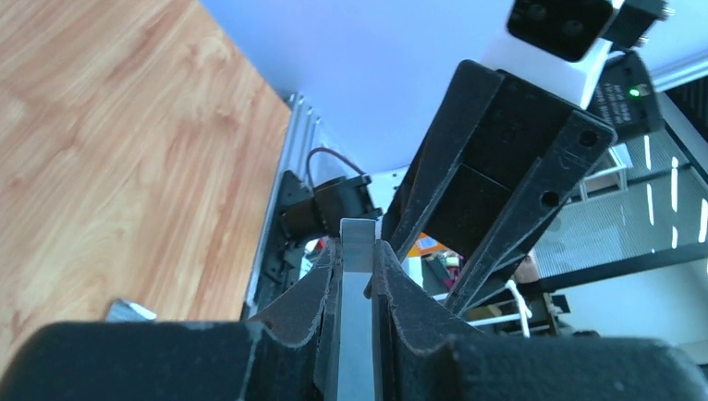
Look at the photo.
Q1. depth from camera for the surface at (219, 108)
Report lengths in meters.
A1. 0.573 m

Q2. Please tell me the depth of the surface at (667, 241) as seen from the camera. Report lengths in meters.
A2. 3.552 m

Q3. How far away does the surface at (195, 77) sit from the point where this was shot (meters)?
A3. 0.549 m

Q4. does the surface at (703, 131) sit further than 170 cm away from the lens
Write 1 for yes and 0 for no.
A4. 1

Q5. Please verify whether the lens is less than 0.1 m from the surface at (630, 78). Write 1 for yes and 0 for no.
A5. 0

